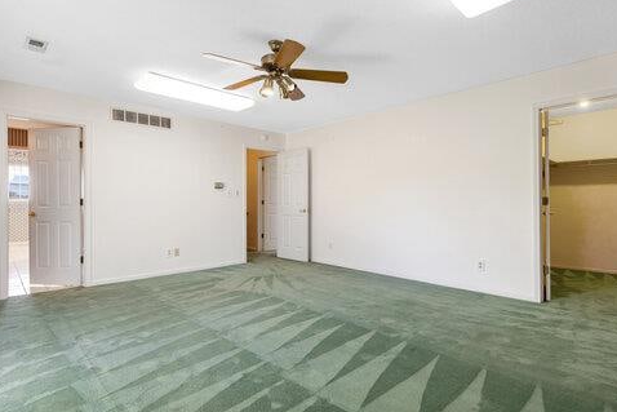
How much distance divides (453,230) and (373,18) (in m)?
2.82

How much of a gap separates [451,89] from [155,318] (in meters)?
4.24

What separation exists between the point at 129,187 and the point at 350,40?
3.75 metres

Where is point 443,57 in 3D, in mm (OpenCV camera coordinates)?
(1336, -1461, 3103)

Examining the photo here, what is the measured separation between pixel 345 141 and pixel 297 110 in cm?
107

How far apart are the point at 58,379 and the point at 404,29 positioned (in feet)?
11.5

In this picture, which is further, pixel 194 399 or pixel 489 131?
pixel 489 131

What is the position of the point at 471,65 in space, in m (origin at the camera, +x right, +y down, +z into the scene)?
(1.70, -1.46, 3.26)

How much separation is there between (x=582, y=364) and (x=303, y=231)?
15.0 ft

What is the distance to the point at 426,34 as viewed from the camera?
2.65 meters

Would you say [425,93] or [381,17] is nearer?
[381,17]

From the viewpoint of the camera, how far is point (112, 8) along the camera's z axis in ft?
7.97

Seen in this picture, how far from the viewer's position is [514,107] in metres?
3.59

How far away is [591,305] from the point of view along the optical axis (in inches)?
130

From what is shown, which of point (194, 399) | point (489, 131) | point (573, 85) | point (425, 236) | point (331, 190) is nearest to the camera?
point (194, 399)

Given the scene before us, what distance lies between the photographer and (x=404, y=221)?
4.70m

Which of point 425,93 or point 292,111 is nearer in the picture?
point 425,93

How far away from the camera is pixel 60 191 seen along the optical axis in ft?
14.9

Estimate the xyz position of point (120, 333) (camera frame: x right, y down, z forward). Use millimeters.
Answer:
(-1583, 1084, 2853)

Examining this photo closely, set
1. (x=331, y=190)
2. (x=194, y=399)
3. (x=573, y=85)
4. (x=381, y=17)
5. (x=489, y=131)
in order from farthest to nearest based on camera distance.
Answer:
1. (x=331, y=190)
2. (x=489, y=131)
3. (x=573, y=85)
4. (x=381, y=17)
5. (x=194, y=399)

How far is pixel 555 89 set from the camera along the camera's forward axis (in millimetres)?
3296

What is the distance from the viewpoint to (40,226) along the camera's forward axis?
4607 mm

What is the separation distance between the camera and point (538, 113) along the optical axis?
343 cm
